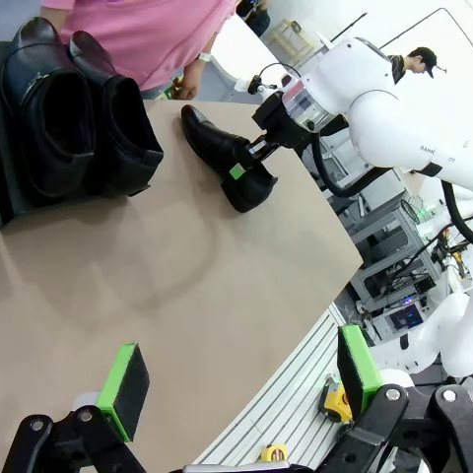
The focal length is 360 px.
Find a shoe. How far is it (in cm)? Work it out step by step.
Location: (222, 150)
Edge pixels: (209, 165), (244, 138)
Size in pixels = √((244 − 209)² + (165 − 138)²) = 44 px
Actual size ≈ 9.4 cm
Distance = focal length × actual size / size in pixels = 360 × 9.4 / 44 = 76.9 cm
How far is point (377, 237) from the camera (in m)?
2.783
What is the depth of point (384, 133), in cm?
46.2
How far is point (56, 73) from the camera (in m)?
0.319
